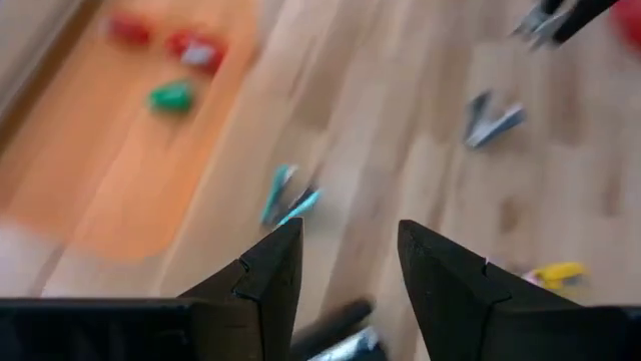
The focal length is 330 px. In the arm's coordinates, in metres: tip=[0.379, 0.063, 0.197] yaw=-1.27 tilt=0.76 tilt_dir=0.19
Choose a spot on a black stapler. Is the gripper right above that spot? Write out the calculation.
Black stapler: pixel (336, 329)
Spot straight below the gripper: (314, 290)
Gap right in the picture: about 0.015 m
Gap up in the picture: about -0.031 m
Picture right, in the arm's axes = (cos(yaw), sin(yaw)) = (cos(-1.27), sin(-1.27)) = (0.296, -0.955)
Picture up, in the arm's axes = (-sin(yaw), cos(yaw)) = (0.955, 0.296)
Move = gap right * picture right + gap up * picture up = 0.015 * (0.296, -0.955) + (-0.031) * (0.955, 0.296) = (-0.025, -0.024) m
Target = tip + move = (0.379, 0.063) + (-0.025, -0.024) = (0.354, 0.039) m
Distance to move = sqrt((-0.025)^2 + (-0.024)^2) = 0.035 m
Lined up (within 0.02 m)? 0.035 >= 0.02, so no
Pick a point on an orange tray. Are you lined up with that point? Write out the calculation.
Orange tray: pixel (110, 171)
Spot straight below the gripper: (314, 290)
Gap right in the picture: about -0.189 m
Gap up in the picture: about 0.102 m
Picture right, in the arm's axes = (cos(yaw), sin(yaw)) = (cos(-1.27), sin(-1.27)) = (0.296, -0.955)
Picture up, in the arm's axes = (-sin(yaw), cos(yaw)) = (0.955, 0.296)
Move = gap right * picture right + gap up * picture up = -0.189 * (0.296, -0.955) + 0.102 * (0.955, 0.296) = (0.041, 0.211) m
Target = tip + move = (0.379, 0.063) + (0.041, 0.211) = (0.420, 0.274) m
Distance to move = sqrt(0.041^2 + 0.211^2) = 0.215 m
Lined up (within 0.02 m)? 0.215 >= 0.02, so no
